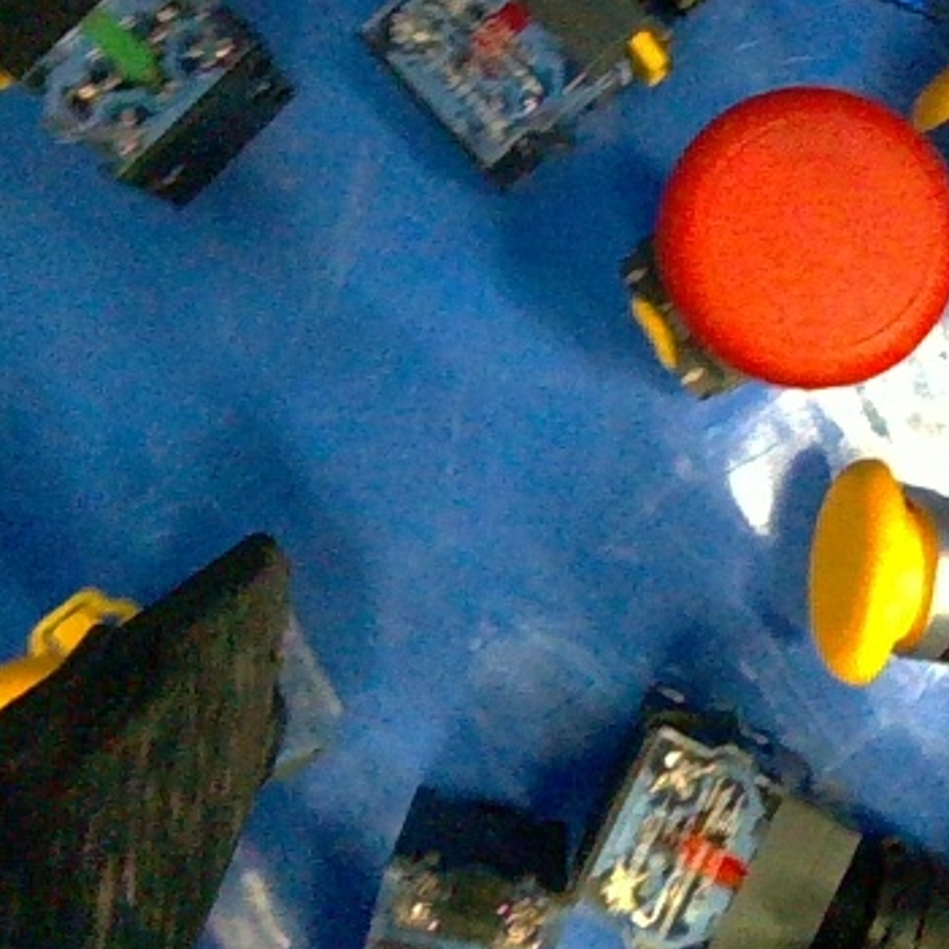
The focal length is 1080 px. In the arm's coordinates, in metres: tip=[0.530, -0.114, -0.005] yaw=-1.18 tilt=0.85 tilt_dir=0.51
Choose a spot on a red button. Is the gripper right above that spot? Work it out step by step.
Red button: at (809, 236)
Where the gripper would land: (738, 641)
Offset right in the picture: about 0.010 m
Offset up in the picture: about 0.042 m
Picture right, in the arm's axes = (cos(yaw), sin(yaw)) = (cos(-1.18), sin(-1.18)) = (0.381, -0.925)
Picture up, in the arm's axes = (-sin(yaw), cos(yaw)) = (0.925, 0.381)
Move = offset right * picture right + offset up * picture up = 0.010 * (0.381, -0.925) + 0.042 * (0.925, 0.381) = (0.043, 0.007) m
Goal = tip + move = (0.530, -0.114) + (0.043, 0.007) = (0.573, -0.107) m
Length of the move = sqrt(0.043^2 + 0.007^2) = 0.044 m
Lined up (within 0.02 m)? 0.044 >= 0.02, so no
